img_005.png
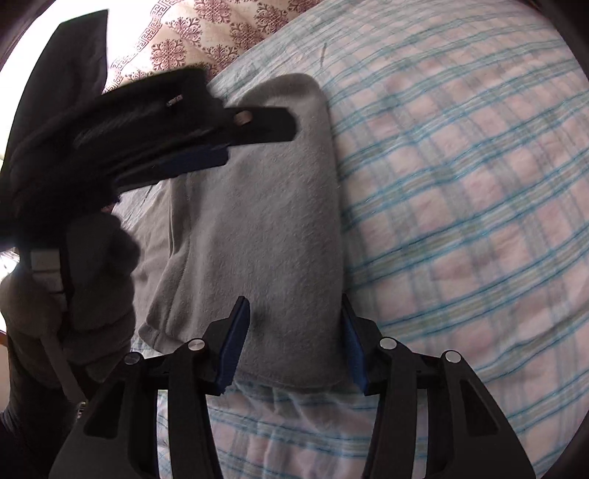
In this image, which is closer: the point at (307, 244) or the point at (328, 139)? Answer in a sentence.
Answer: The point at (307, 244) is in front.
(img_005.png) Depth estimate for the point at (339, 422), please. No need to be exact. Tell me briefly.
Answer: 9 cm, roughly.
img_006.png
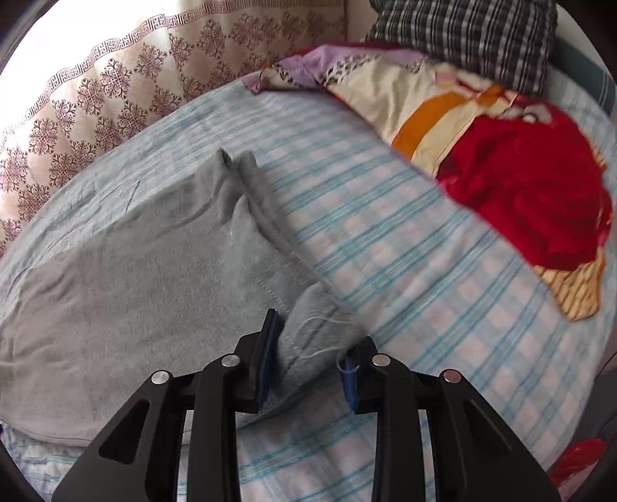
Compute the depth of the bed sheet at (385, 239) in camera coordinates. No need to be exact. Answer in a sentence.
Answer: Its depth is about 18 cm.
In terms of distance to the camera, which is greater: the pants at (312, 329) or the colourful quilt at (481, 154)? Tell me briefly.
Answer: Probably the colourful quilt.
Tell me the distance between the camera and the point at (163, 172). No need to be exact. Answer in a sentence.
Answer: The point at (163, 172) sits about 29 cm away.
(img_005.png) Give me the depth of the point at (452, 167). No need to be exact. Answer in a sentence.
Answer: I'd say 10 cm.
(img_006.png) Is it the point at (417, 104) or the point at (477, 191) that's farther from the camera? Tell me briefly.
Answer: The point at (417, 104), I'd say.
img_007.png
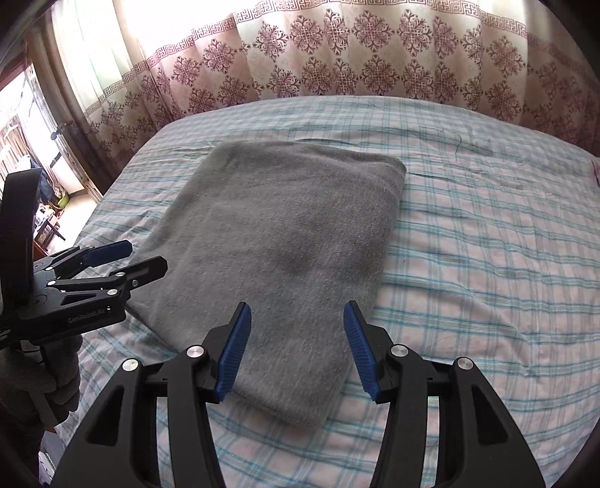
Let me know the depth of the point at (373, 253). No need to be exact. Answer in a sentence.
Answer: That's 18 cm.
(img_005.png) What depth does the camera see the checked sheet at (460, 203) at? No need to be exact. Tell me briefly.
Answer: About 9 cm from the camera.
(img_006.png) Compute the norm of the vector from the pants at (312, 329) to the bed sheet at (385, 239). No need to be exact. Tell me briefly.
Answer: Close to 11 cm.
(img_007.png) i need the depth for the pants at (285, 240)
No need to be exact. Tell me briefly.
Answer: 19 cm from the camera.
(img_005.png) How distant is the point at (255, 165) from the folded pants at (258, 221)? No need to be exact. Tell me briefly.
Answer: About 5 cm, straight-line.
